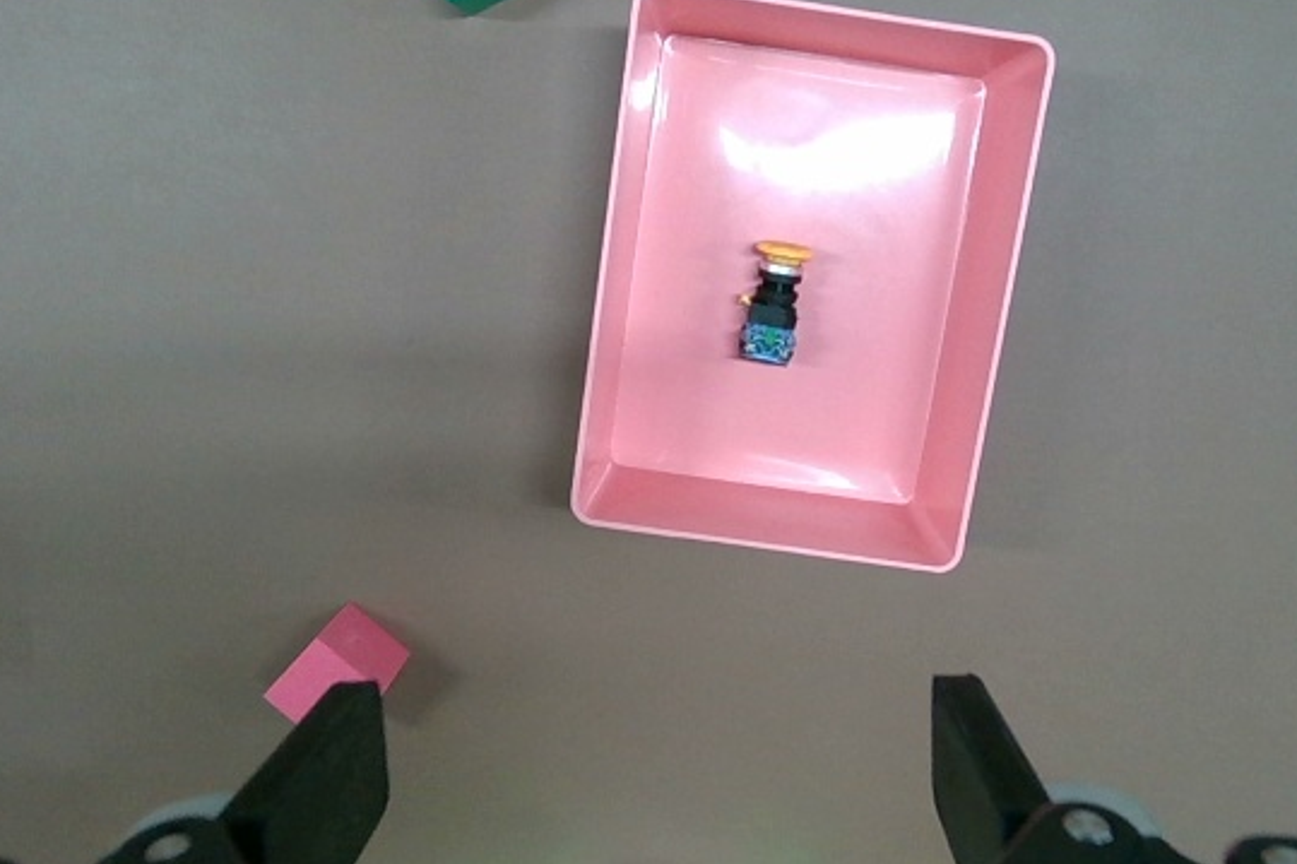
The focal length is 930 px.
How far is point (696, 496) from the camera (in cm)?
62.8
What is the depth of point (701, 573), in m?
0.678
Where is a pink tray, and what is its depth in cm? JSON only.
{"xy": [867, 138], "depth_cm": 62.7}
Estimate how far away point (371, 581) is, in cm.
68.4
